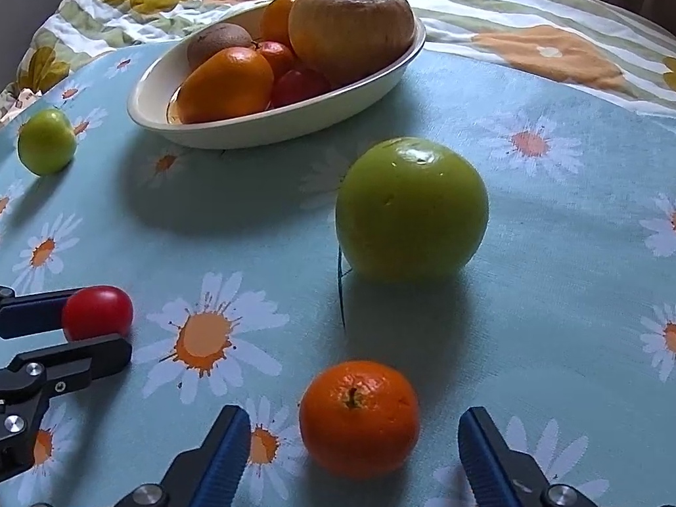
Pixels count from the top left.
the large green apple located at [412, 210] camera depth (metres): 0.119
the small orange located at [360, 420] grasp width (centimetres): 3.5
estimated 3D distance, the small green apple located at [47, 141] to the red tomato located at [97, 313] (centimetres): 18.7
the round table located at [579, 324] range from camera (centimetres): 14.0
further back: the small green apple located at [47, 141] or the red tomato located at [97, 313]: small green apple
